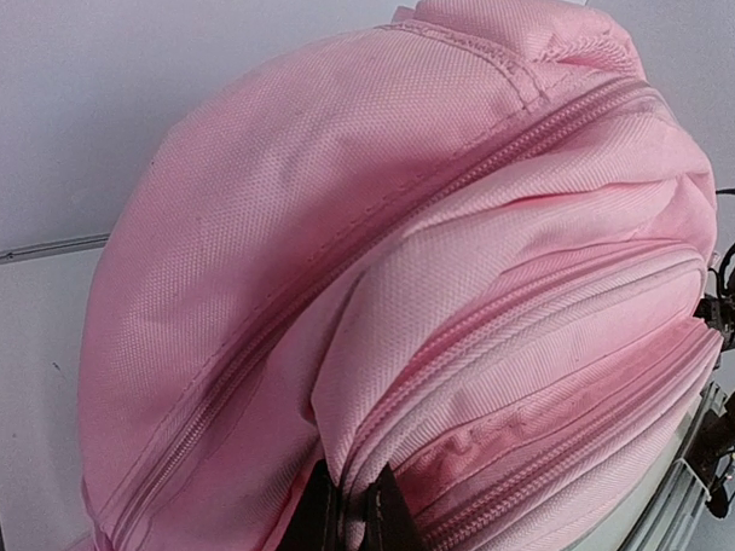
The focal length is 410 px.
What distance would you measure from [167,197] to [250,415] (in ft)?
0.173

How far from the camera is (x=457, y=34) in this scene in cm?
8.1

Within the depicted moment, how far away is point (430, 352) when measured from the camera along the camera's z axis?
0.076 metres

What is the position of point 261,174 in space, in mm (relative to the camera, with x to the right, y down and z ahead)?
(-21, -20, 79)

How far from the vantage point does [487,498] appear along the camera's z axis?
0.262 ft

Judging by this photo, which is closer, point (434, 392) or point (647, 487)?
point (434, 392)

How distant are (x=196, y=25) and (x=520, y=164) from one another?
20.65 inches

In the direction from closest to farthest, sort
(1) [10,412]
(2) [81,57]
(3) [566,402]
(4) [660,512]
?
(3) [566,402] → (1) [10,412] → (2) [81,57] → (4) [660,512]

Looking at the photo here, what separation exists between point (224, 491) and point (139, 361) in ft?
0.123

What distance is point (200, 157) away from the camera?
0.270 ft

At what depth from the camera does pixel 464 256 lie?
7.1 cm

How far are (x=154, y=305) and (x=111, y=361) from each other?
2.2 cm

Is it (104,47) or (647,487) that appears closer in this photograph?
(104,47)

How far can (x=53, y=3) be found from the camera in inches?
11.99

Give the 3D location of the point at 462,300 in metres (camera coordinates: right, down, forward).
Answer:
(0.017, 0.004, 0.072)

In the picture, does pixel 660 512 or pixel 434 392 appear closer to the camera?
pixel 434 392

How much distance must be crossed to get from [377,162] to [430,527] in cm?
7.9

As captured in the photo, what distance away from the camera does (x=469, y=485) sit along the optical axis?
3.20 inches

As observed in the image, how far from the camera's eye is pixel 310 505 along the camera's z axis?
7.0 centimetres

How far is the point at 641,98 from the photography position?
8.3cm

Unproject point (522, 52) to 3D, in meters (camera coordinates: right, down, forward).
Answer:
(0.034, -0.048, 0.077)

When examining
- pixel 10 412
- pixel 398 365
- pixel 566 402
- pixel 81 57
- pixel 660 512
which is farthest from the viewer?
pixel 660 512

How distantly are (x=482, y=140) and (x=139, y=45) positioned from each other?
0.518m
